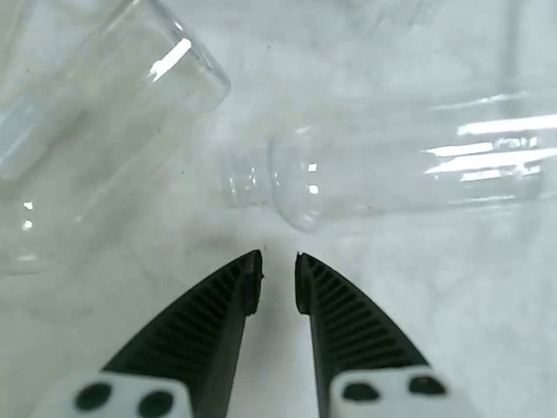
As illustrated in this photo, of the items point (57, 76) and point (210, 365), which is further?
point (57, 76)

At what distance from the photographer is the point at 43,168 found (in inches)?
6.30

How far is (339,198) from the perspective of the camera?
0.520 ft

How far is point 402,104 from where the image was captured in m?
0.162

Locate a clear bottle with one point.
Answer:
[391,161]

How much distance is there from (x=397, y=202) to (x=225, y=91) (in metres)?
0.085

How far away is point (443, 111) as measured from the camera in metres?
0.160

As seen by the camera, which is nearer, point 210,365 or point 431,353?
point 210,365

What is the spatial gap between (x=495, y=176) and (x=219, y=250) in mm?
114

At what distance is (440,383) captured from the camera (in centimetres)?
7.6

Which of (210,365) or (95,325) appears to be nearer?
(210,365)

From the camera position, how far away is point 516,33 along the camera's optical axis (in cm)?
16.2

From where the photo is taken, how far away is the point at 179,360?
86 mm

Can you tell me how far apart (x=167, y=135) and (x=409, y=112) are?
0.329 ft

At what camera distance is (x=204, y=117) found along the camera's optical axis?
0.165 meters

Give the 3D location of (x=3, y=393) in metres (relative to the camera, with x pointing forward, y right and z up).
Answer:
(0.156, -0.114, -0.074)

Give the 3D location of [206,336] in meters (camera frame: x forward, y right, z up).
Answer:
(0.095, -0.019, -0.031)

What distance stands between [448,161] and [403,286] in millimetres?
53
